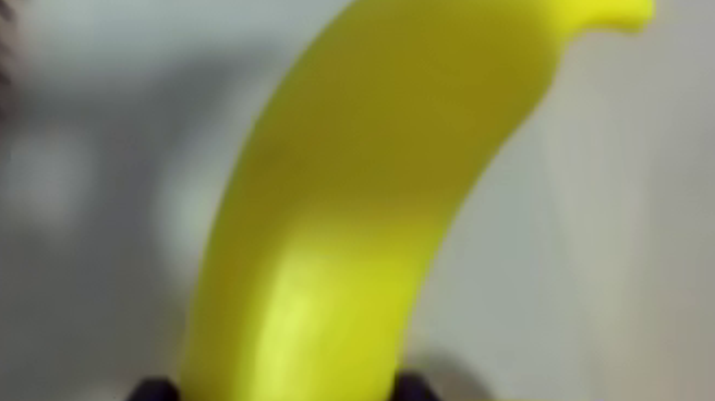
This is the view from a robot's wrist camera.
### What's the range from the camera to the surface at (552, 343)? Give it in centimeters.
44.4 centimeters

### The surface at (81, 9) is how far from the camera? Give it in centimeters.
32.5 centimeters

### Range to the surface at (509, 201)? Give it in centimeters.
43.2 centimeters

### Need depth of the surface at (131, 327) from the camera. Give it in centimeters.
32.8 centimeters

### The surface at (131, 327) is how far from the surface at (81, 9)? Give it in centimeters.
13.1 centimeters

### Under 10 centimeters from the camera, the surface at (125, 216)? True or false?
False

